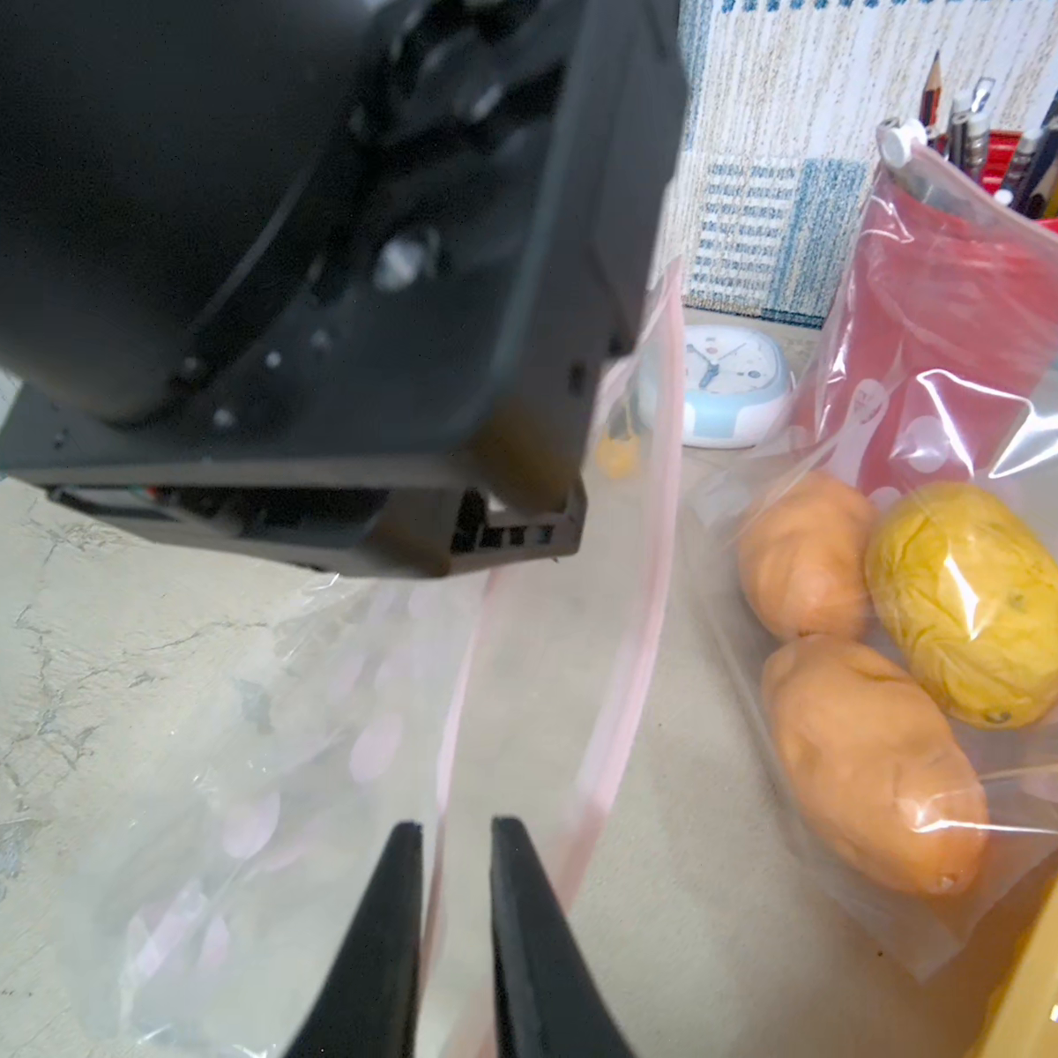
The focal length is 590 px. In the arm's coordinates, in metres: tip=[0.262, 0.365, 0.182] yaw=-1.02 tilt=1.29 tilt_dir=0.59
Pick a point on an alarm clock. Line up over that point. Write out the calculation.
Alarm clock: at (740, 387)
Where the gripper would land: (512, 1054)
Error right in the image ≈ 0.172 m
Error up in the image ≈ 0.319 m
Image right, in the arm's axes = (cos(yaw), sin(yaw)) = (cos(-1.02), sin(-1.02)) = (0.523, -0.852)
Image up, in the arm's axes = (-sin(yaw), cos(yaw)) = (0.852, 0.523)
Move = error right × image right + error up × image up = 0.172 × (0.523, -0.852) + 0.319 × (0.852, 0.523) = (0.362, 0.020) m
Goal = tip + move = (0.262, 0.365) + (0.362, 0.020) = (0.624, 0.385) m
Length of the move = √(0.362² + 0.020²) = 0.363 m
Lined up to begin with (within 0.02 m)? 0.363 ≥ 0.02, so no
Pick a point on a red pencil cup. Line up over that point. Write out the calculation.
Red pencil cup: at (987, 273)
Where the gripper would land: (512, 1054)
Error right in the image ≈ 0.216 m
Error up in the image ≈ 0.214 m
Image right, in the arm's axes = (cos(yaw), sin(yaw)) = (cos(-1.02), sin(-1.02)) = (0.523, -0.852)
Image up, in the arm's axes = (-sin(yaw), cos(yaw)) = (0.852, 0.523)
Move = error right × image right + error up × image up = 0.216 × (0.523, -0.852) + 0.214 × (0.852, 0.523) = (0.295, -0.072) m
Goal = tip + move = (0.262, 0.365) + (0.295, -0.072) = (0.557, 0.293) m
Length of the move = √(0.295² + (-0.072)²) = 0.304 m
Lined up to begin with (within 0.02 m)? 0.304 ≥ 0.02, so no
